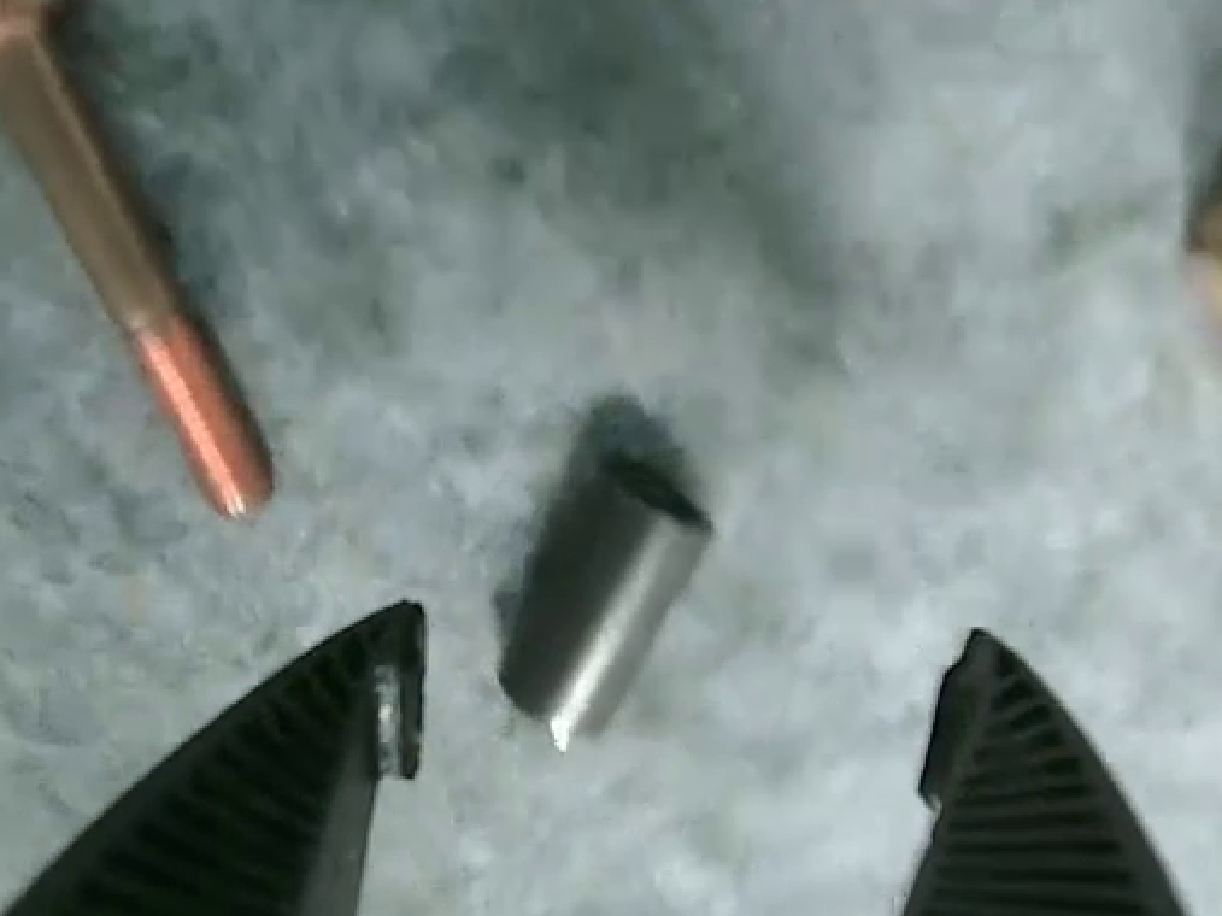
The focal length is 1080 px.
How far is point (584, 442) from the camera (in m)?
0.147
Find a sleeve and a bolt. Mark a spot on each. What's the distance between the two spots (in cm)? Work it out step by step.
Sleeve: pixel (603, 591), depth ≈ 14.3 cm
Bolt: pixel (92, 218), depth ≈ 13.2 cm
Gap in the image plane ≈ 7.8 cm
Depth gap = 14.3 - 13.2 = 1.1 cm
Straight-line distance = √(gap in the image plane² + depth gap²) = √(7.8² + 1.1²) = 7.9 cm
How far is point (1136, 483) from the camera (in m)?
0.149
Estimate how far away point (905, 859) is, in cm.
16.5
